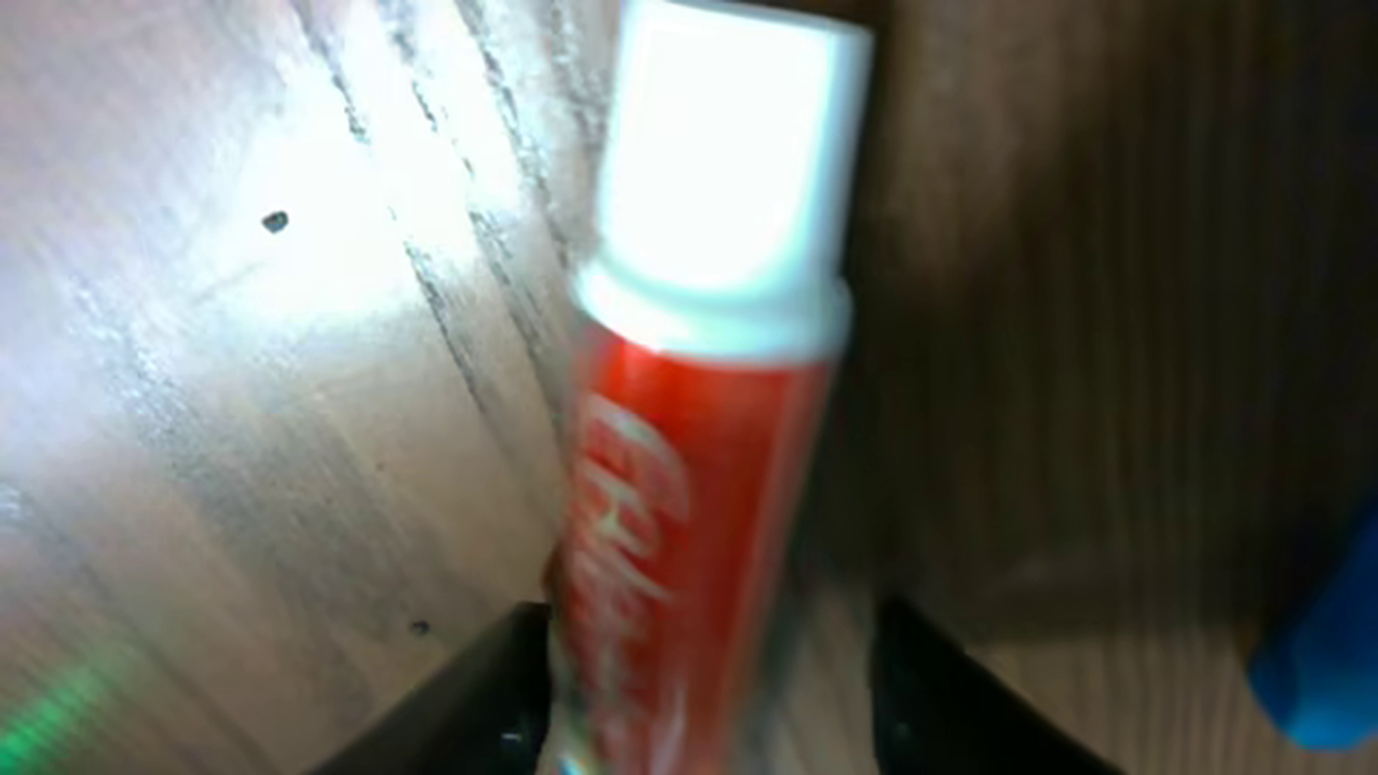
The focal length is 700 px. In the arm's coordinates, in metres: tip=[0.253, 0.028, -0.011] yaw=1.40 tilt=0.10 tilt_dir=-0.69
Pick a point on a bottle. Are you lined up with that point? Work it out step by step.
Bottle: pixel (711, 291)
Where the gripper would land: (686, 636)
Offset right in the picture ≈ 0.002 m
Offset up in the picture ≈ 0.054 m
Picture right, in the arm's axes = (cos(yaw), sin(yaw)) = (cos(1.40), sin(1.40)) = (0.170, 0.985)
Picture up, in the arm's axes = (-sin(yaw), cos(yaw)) = (-0.985, 0.170)
Move = offset right × picture right + offset up × picture up = 0.002 × (0.170, 0.985) + 0.054 × (-0.985, 0.170) = (-0.053, 0.011) m
New position = tip + move = (0.253, 0.028) + (-0.053, 0.011) = (0.200, 0.039) m
Distance to move = √((-0.053)² + 0.011²) = 0.054 m
Lined up (within 0.02 m)? 0.054 ≥ 0.02, so no
